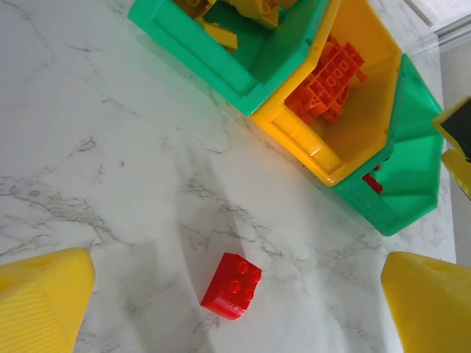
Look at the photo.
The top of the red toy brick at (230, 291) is 24mm above the table.
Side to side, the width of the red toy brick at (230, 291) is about 36mm.
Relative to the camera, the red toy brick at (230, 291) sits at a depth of 225mm.
